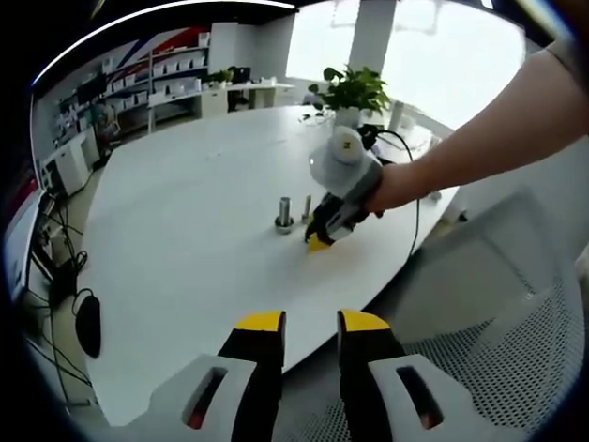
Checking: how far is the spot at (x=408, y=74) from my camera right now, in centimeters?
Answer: The spot at (x=408, y=74) sits about 171.3 cm away.
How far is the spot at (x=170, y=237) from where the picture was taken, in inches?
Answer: Close to 13.5 in.
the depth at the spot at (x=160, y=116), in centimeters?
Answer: Roughly 395.8 cm from the viewpoint.
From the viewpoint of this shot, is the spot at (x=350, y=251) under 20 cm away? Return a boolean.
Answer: false
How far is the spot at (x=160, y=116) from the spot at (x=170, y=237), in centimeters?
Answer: Looks like 573.2 cm.
